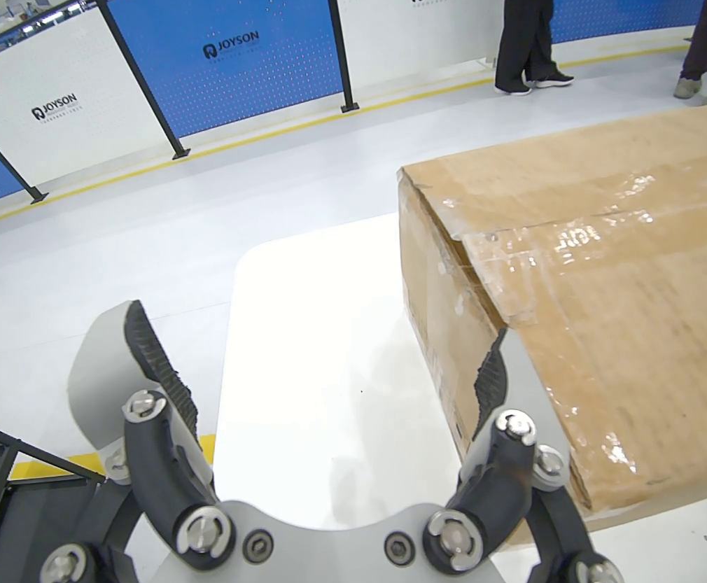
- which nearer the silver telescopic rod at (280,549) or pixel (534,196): Not found.
- pixel (159,132) camera distance: 2.69 m.
- box (x, y): (626,301)
- pixel (417,119) or pixel (32,410) farther away: Pixel (417,119).
